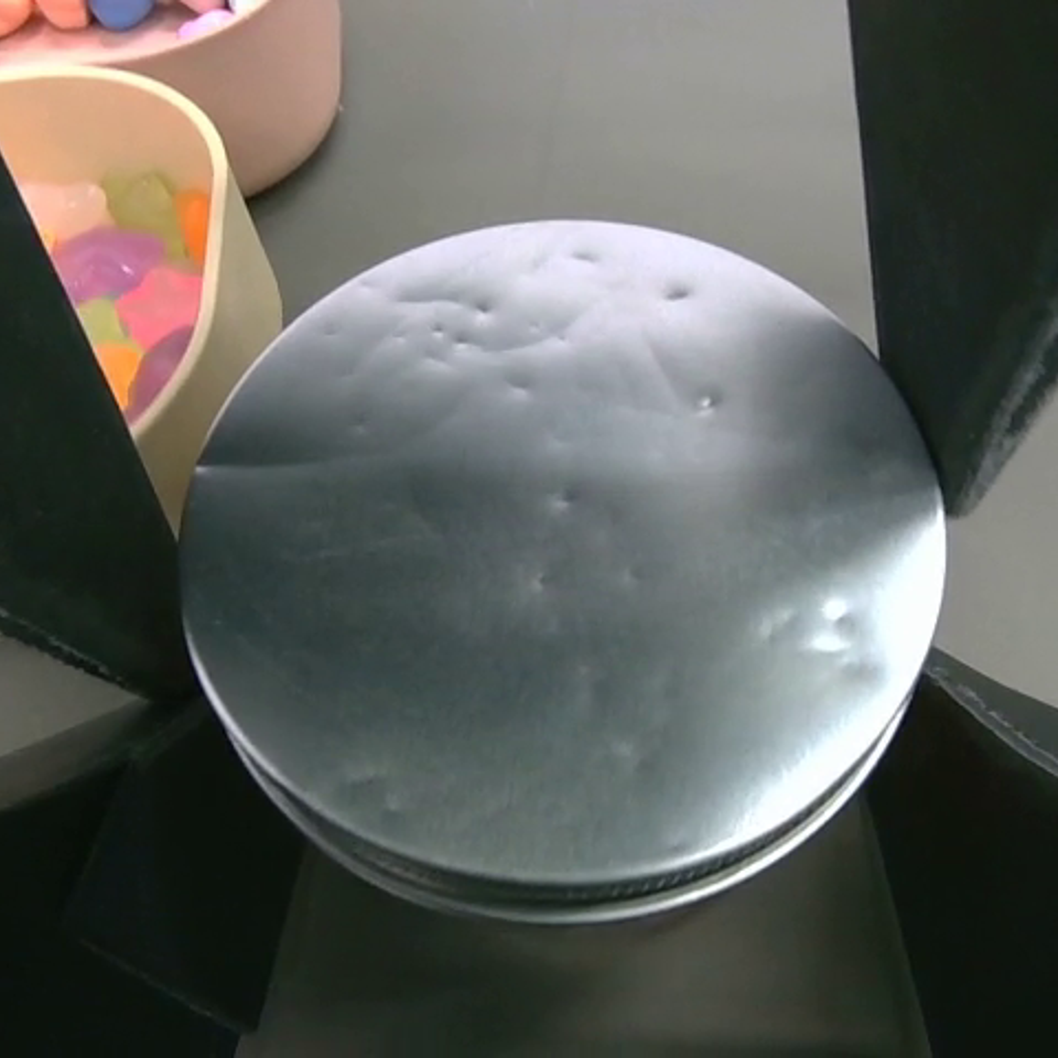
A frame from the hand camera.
(1) Please work out how wide the round silver-lidded jar is. Tell me briefly.
Solution: Looks like 7.7 centimetres.
